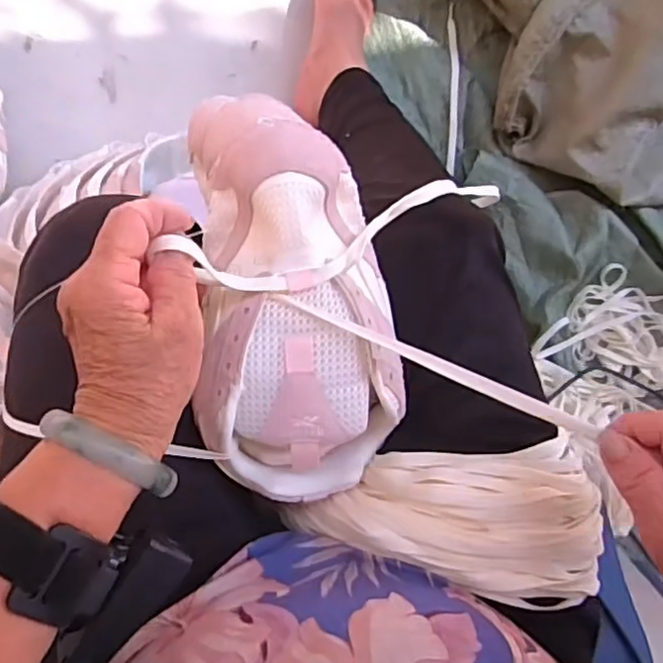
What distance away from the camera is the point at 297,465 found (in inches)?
14.44

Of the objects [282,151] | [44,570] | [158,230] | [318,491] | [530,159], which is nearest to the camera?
[44,570]

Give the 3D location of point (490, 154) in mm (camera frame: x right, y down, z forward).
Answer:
(183, -203, 729)

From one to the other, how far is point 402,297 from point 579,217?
40.3 cm

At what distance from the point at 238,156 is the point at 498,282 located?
190 millimetres

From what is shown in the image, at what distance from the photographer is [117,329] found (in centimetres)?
27.1

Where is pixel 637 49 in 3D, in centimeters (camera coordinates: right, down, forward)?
(31.0, -28.5, 64.2)

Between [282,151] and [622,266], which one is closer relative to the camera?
[282,151]

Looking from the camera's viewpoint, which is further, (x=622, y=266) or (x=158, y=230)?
(x=622, y=266)

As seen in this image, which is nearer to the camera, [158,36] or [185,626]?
[185,626]

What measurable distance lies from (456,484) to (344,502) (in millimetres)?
68

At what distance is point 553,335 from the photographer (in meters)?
0.72

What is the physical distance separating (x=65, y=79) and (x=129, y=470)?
61.6 cm

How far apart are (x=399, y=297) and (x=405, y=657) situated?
0.21m

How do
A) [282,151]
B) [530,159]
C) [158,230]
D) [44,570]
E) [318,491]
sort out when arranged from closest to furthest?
1. [44,570]
2. [158,230]
3. [282,151]
4. [318,491]
5. [530,159]

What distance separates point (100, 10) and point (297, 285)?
55.9 centimetres

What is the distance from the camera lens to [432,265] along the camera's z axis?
1.350 feet

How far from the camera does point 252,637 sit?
30.3cm

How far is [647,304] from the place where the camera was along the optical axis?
765 millimetres

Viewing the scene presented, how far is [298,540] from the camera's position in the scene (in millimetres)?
383

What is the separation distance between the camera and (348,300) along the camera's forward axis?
359 millimetres

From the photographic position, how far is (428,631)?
1.021 feet

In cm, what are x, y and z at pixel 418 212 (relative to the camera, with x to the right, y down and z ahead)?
(5.8, -7.9, 42.2)
